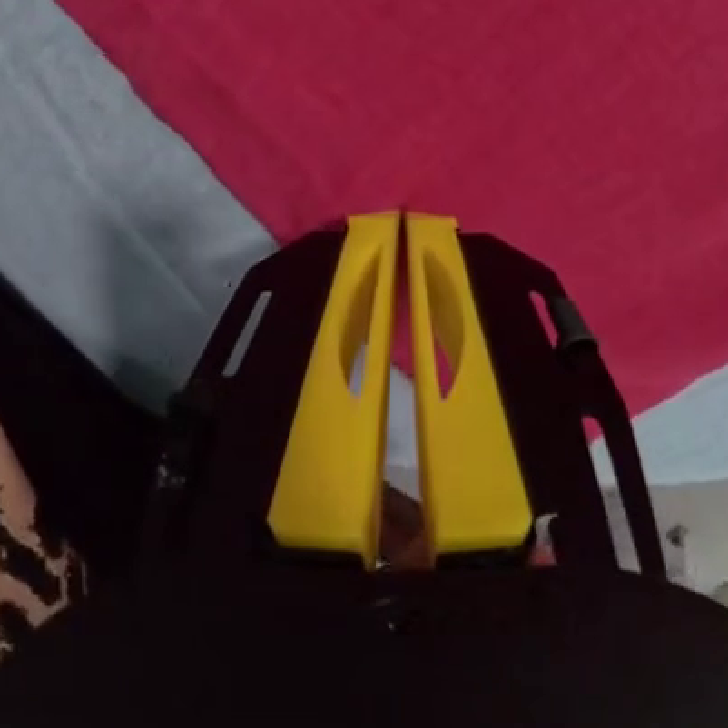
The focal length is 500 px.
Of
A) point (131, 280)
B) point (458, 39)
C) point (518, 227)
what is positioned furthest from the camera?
point (131, 280)

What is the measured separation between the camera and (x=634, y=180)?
0.579ft

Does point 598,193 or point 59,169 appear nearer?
point 598,193

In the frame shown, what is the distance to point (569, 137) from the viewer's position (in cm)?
17.3

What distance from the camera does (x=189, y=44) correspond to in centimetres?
18.4

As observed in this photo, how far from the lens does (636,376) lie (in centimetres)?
23.4

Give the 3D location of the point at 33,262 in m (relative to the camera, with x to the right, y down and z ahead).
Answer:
(-0.229, -0.058, 0.303)

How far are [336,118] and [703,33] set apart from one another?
0.503 ft

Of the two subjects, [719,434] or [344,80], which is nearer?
[344,80]

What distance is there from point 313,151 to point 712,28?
173 mm

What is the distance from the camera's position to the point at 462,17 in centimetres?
15.5

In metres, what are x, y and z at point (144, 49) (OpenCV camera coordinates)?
(-0.106, -0.138, 0.190)

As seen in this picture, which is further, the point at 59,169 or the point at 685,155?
the point at 59,169

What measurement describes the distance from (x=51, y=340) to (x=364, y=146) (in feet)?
0.912

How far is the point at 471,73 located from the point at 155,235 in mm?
185

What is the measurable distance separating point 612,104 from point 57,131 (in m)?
0.282

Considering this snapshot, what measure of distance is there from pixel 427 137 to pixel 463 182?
0.96 inches

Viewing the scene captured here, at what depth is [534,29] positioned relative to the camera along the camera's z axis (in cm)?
15.1

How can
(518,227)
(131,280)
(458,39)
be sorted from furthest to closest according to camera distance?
(131,280), (518,227), (458,39)

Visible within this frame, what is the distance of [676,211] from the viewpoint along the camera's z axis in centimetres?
17.9

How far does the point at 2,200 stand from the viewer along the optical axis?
0.277 metres

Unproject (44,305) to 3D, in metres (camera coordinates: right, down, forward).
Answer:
(-0.232, -0.031, 0.327)

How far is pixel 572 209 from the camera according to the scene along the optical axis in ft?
0.627
